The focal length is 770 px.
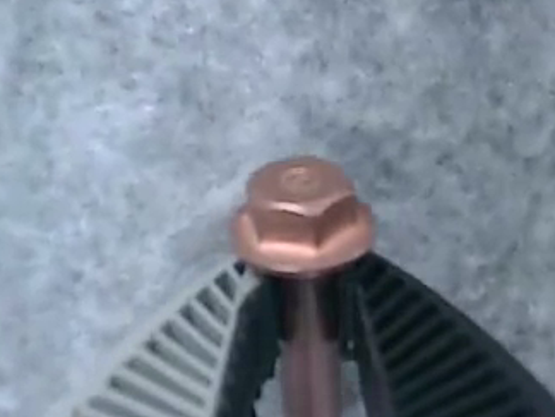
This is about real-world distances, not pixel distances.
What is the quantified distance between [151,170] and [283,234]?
0.136 feet

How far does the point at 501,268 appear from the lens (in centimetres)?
15.0

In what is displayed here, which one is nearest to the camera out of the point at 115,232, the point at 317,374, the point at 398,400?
the point at 398,400

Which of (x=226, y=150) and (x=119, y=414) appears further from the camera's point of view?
(x=226, y=150)

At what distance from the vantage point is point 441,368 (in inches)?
3.80

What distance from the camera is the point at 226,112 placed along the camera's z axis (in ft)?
0.464

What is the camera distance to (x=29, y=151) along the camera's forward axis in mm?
136

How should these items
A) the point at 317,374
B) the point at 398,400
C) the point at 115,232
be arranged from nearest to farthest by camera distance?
1. the point at 398,400
2. the point at 317,374
3. the point at 115,232

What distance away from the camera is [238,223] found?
0.362ft

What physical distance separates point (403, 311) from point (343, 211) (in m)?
0.016

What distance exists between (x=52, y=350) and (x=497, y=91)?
95mm

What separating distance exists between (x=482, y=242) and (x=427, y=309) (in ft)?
0.159

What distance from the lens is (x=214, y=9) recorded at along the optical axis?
0.141 m

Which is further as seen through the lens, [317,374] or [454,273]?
[454,273]

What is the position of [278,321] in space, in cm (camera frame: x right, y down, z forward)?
(0.0, 1.7, 11.7)

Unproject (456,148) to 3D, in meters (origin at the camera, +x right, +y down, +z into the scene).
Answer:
(0.035, -0.012, 0.148)

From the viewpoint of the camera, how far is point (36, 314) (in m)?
0.137

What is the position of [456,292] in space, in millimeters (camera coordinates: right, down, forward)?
(35, 16, 149)

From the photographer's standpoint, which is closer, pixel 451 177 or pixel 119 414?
pixel 119 414

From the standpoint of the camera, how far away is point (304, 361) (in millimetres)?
117

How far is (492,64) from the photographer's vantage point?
15.0cm
